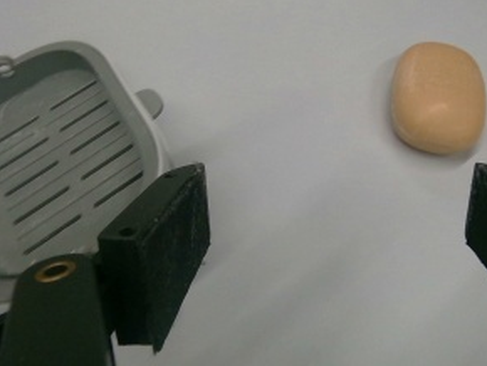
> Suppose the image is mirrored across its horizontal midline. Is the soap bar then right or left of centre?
Right.
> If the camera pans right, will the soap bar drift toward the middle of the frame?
Yes.
